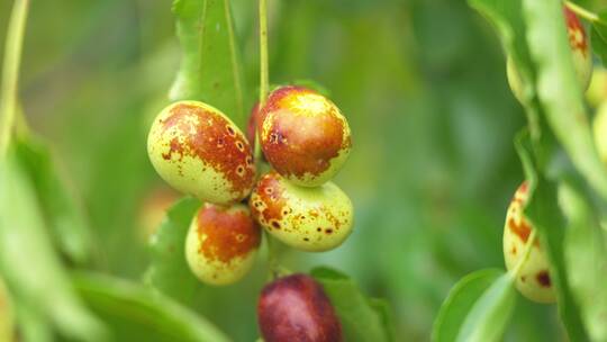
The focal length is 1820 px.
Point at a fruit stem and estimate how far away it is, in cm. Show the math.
Position in the image: (525, 255)
Endpoints: (513, 278), (535, 231)
Size in the image = √((535 − 513)² + (278 − 231)²) = 52 px
Physical size ≈ 1.3 cm
Distance = focal length × physical size ÷ size in the image = 1820 × 1.3 ÷ 52 = 45.5 cm
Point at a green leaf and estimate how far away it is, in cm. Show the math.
Position in the image: (55, 200)
Endpoints: (24, 136), (85, 261)
Size in the image = √((85 − 24)² + (261 − 136)²) = 139 px
Physical size ≈ 3.9 cm
Distance = focal length × physical size ÷ size in the image = 1820 × 3.9 ÷ 139 = 51.1 cm
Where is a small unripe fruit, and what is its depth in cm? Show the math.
Position in the image: (516, 250)
Endpoints: (516, 190), (538, 302)
Size in the image = √((538 − 516)² + (302 − 190)²) = 114 px
Physical size ≈ 2.8 cm
Distance = focal length × physical size ÷ size in the image = 1820 × 2.8 ÷ 114 = 44.7 cm
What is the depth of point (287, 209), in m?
0.473
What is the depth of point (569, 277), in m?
0.423
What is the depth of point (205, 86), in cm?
50.9
